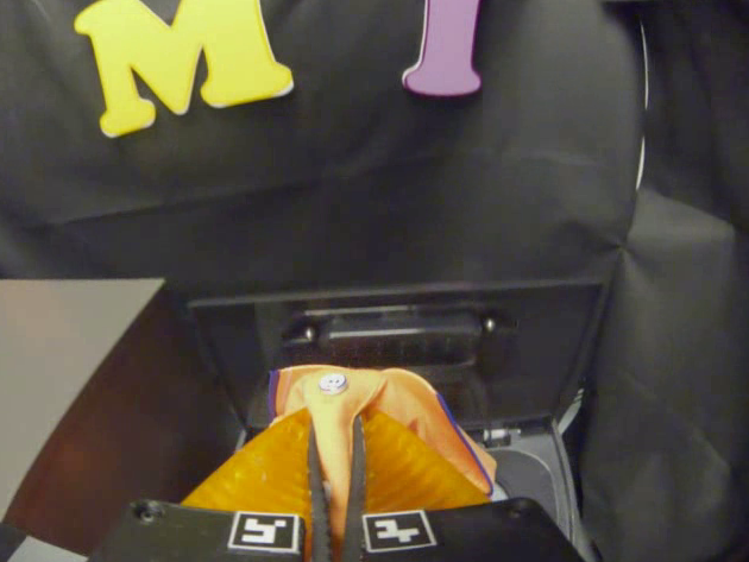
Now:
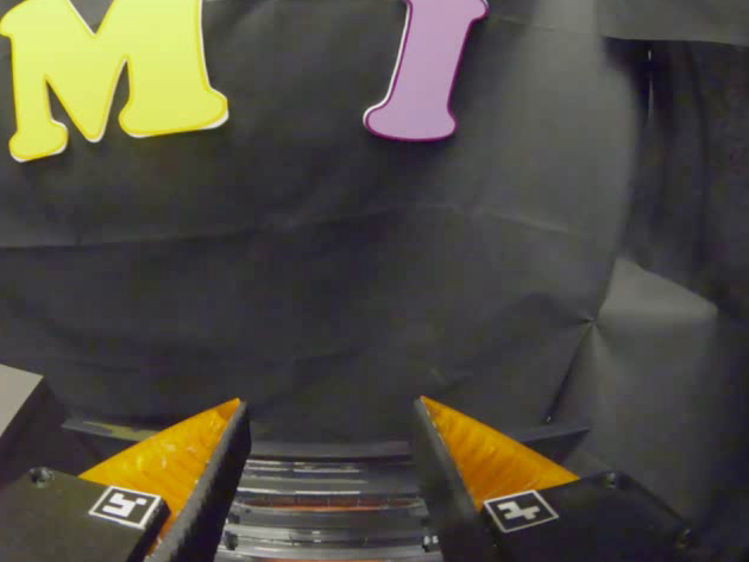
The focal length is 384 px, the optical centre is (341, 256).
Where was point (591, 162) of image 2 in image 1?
[598, 104]
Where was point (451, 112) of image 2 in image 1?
[475, 71]
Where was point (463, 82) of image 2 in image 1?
[481, 46]
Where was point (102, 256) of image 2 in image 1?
[188, 211]
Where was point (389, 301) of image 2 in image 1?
[442, 238]
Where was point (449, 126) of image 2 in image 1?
[476, 83]
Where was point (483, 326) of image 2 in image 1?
[526, 257]
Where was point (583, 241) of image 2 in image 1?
[602, 174]
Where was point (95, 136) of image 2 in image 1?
[181, 108]
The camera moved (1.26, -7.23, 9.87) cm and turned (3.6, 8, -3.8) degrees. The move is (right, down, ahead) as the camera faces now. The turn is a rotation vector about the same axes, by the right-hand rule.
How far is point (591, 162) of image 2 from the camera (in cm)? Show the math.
Same point in image 1: (598, 104)
Lens distortion: too large to triangulate
Depth by eye ≈ 43.7 cm
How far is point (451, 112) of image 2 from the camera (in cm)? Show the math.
Same point in image 1: (475, 71)
Lens distortion: too large to triangulate
Depth by eye ≈ 48.4 cm
